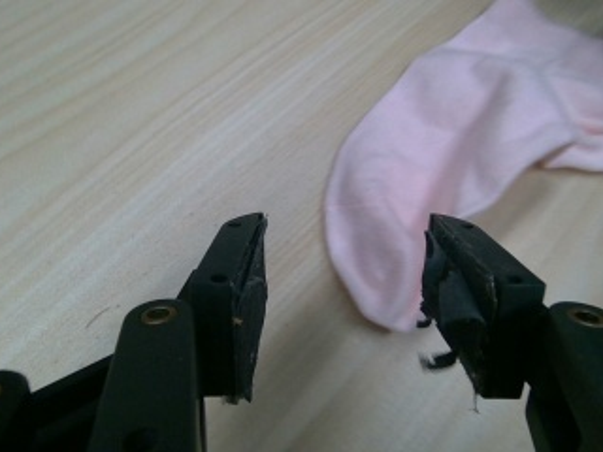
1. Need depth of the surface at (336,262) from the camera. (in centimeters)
around 14.8 centimeters
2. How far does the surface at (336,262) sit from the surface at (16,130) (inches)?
around 5.2 inches
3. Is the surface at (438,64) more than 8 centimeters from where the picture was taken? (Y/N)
Y
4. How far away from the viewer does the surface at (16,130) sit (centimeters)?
around 15.8 centimeters
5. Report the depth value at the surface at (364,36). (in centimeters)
around 19.3 centimeters
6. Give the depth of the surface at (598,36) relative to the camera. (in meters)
around 0.209 meters
